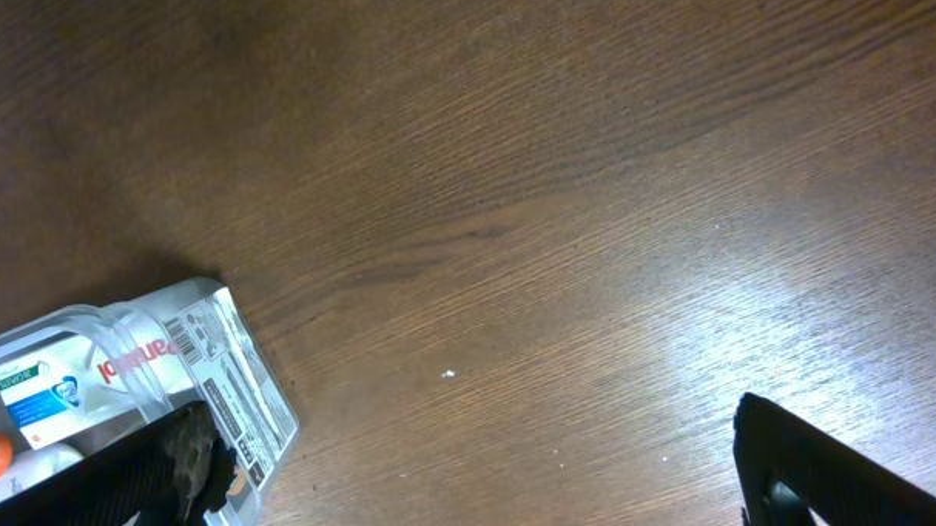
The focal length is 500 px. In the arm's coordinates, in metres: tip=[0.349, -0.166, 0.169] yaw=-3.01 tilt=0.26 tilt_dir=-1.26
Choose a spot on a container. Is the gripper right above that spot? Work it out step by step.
Container: at (79, 377)
Where the gripper would land: (473, 253)
Offset right in the image ~ -0.207 m
Offset up in the image ~ -0.065 m
Image right, in the arm's axes = (cos(yaw), sin(yaw)) = (cos(-3.01), sin(-3.01)) = (-0.991, -0.131)
Image up, in the arm's axes = (-sin(yaw), cos(yaw)) = (0.131, -0.991)
Move = offset right * image right + offset up * image up = -0.207 * (-0.991, -0.131) + (-0.065) * (0.131, -0.991) = (0.197, 0.092) m
New position = tip + move = (0.349, -0.166) + (0.197, 0.092) = (0.546, -0.074) m
Distance to move = sqrt(0.197**2 + 0.092**2) = 0.217 m
Lined up (within 0.02 m)? 0.217 >= 0.02, so no
